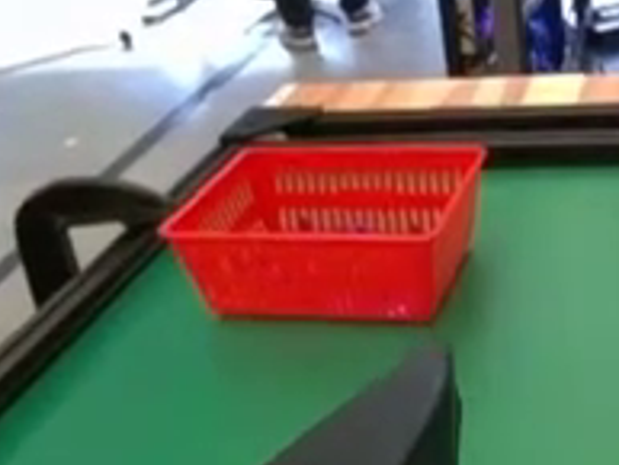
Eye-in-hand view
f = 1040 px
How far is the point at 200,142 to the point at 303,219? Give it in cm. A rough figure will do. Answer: The distance is about 235 centimetres.
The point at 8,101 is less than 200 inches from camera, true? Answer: yes
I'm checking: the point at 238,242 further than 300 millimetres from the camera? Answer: yes
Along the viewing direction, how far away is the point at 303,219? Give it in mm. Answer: It's about 644 millimetres away.
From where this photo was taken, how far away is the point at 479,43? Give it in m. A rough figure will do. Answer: 2.50 metres from the camera.
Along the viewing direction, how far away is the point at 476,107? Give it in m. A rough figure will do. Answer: It's about 0.75 metres away.
